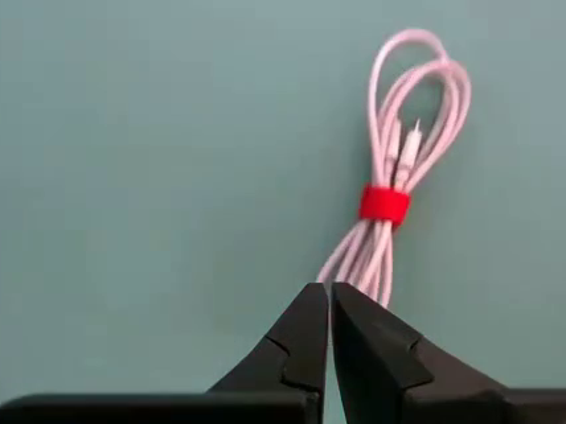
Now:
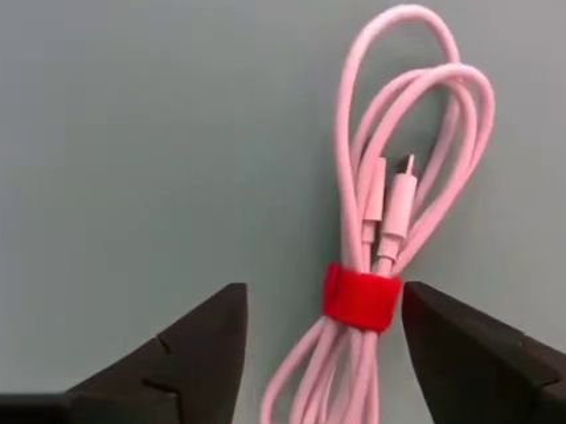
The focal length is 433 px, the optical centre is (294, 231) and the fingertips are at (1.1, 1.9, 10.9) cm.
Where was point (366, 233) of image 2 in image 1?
[387, 166]
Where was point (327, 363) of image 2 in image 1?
[363, 246]
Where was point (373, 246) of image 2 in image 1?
[392, 173]
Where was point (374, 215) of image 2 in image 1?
[392, 156]
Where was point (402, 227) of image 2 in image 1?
[411, 163]
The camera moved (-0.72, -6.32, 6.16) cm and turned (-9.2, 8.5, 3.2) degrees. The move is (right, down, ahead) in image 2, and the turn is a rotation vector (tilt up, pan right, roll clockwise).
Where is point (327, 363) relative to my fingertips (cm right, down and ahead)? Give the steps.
Match in image 1: (363, 246)
Lens distortion: small
With the camera's turn undone = (363, 246) rotated by (9.2, -8.5, -3.2) degrees = (297, 174)
Parallax in y = 174 - 363 = -189 px
Pixels from centre = 174 - 231 = -57 px
Depth = (focal length * move down - pixels from centre * move ahead) / parallax = (433 * (-6.32) - (-57) * 6.16) / (-189) = (-2736.56 - (-351.12)) / (-189) = -2385.44 / (-189) = 12.6 cm
Right of the camera = (x - centre x) * depth / focal length = (327 - 294) * 12.6 / 433 = 1.0 cm
Down from the camera = (y - centre y) * depth / focal length = (363 - 231) * 12.6 / 433 = 3.8 cm
From the fingertips = (right, down, depth) - fingertips = (1.0, 3.8, 12.6) - (1.1, 1.9, 10.9) = (-0.1, 1.9, 1.7) cm
Between the fingers? no
